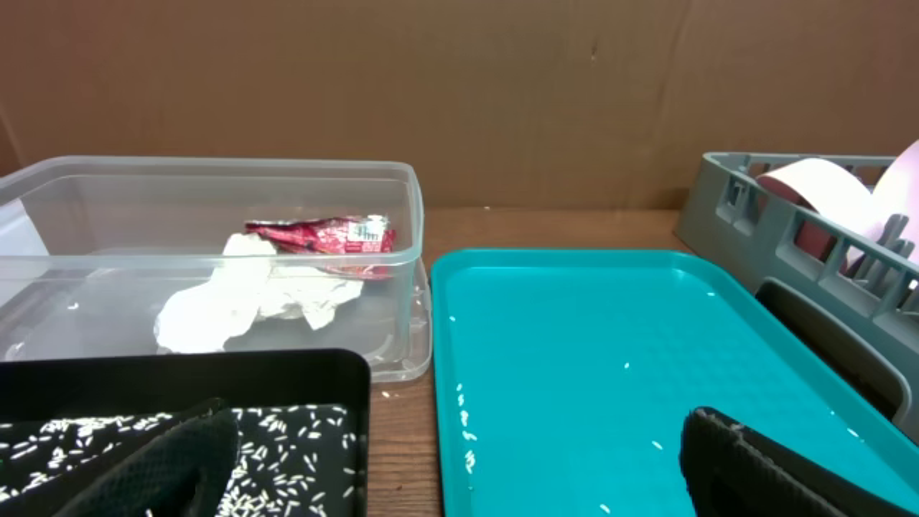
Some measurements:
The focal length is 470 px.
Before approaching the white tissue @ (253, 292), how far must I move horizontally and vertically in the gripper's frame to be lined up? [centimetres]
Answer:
13 to the left / 7 down
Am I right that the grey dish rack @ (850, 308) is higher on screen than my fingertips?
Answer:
yes
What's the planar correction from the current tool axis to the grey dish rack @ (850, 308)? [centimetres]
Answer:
31 to the right / 12 down
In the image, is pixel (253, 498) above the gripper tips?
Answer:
no
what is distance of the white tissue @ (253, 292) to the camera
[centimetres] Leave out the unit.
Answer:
29
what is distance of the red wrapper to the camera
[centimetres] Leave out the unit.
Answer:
45
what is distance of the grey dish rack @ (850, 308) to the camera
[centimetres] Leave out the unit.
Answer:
37
